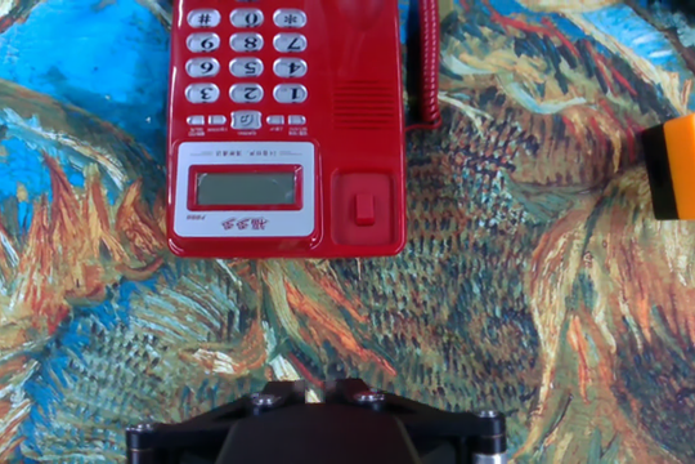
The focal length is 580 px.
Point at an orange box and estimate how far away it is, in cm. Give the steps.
Location: (686, 164)
Edge pixels: (684, 116), (684, 219)
Size in the image = 219 - 116 = 103 px
Real size ≈ 7.2 cm
Depth = focal length * real size / size in the image = 580 * 7.2 / 103 = 40.5 cm
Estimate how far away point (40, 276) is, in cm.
44.4
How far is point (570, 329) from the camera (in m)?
0.450
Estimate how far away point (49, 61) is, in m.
0.439
